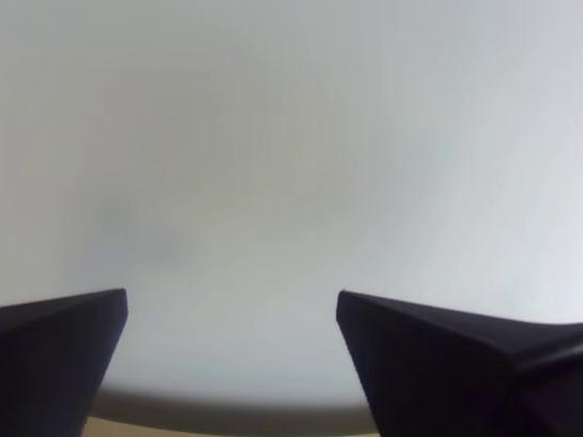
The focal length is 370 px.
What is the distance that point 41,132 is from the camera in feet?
1.270

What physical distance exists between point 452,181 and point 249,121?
31.2 cm

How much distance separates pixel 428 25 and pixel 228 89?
27.5 centimetres

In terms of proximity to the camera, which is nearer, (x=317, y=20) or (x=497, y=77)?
(x=317, y=20)

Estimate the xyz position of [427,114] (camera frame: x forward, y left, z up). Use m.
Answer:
(0.465, -0.188, 0.138)

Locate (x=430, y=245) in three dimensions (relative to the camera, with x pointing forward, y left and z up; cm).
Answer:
(56.0, -22.2, -4.4)

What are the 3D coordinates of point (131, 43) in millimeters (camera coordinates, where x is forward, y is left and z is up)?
(368, 181, 207)

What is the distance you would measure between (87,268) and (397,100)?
1.614ft

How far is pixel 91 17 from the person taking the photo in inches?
13.60

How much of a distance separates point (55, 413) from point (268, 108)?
0.410 meters

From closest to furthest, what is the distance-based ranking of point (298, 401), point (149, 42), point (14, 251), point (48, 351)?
point (48, 351), point (149, 42), point (14, 251), point (298, 401)

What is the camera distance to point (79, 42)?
35.4 cm

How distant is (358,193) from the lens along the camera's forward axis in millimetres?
498

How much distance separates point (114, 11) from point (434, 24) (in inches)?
15.88

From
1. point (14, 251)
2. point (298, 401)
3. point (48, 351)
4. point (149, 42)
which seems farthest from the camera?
point (298, 401)

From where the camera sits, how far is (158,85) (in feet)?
1.292

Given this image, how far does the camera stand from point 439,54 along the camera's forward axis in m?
0.432

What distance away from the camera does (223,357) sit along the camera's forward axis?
1.927ft

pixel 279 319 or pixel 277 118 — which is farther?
pixel 279 319

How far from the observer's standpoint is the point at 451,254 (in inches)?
22.69

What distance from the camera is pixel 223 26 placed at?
380 mm

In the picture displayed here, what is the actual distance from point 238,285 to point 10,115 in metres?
0.405

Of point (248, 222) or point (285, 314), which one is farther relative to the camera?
point (285, 314)
